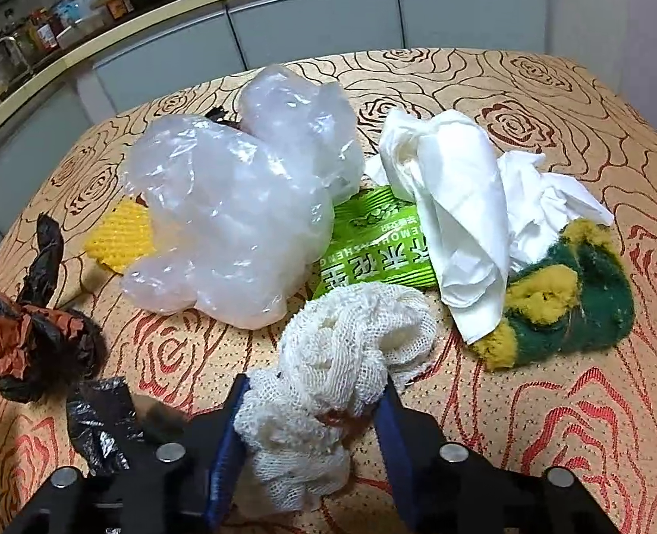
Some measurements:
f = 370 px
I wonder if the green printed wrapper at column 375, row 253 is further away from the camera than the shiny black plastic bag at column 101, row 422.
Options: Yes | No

Yes

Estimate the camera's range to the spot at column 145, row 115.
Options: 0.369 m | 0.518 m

0.369 m

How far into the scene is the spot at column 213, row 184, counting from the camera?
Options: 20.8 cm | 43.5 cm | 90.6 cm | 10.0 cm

10.0 cm

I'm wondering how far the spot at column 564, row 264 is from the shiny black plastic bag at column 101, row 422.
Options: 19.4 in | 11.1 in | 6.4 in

6.4 in

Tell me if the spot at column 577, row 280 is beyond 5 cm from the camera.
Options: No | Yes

Yes

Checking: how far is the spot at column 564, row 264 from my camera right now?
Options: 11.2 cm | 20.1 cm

11.2 cm

